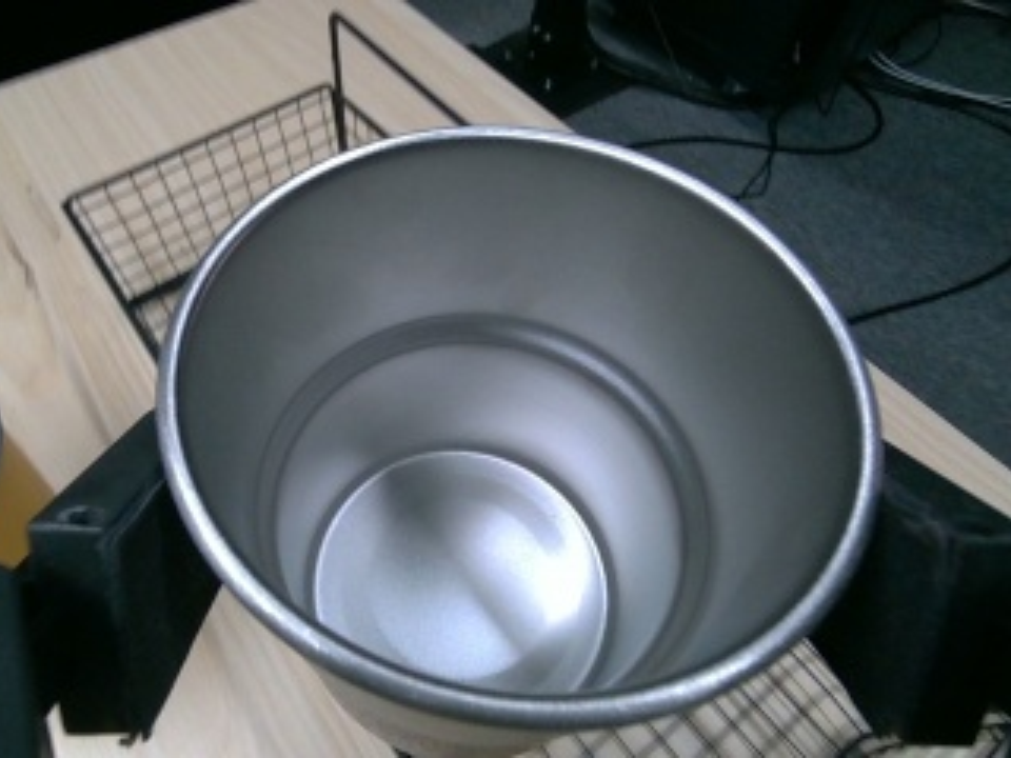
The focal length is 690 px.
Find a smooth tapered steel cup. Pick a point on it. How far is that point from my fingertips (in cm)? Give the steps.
Where the fingertips would meet: pixel (473, 418), depth ≈ 11.2 cm
Smooth tapered steel cup: pixel (519, 440), depth ≈ 13.4 cm
Forward = object depth − fingertip depth = 13.4 − 11.2 = 2.2 cm
Right of the fingertips ≈ 1.1 cm
Down from the fingertips ≈ 0.6 cm
Distance = √(forward² + right² + down²) = √(2.2² + 1.1² + 0.6²) = 2.5 cm
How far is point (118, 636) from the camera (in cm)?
6.6
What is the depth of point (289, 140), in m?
0.449
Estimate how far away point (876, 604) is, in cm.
7.1
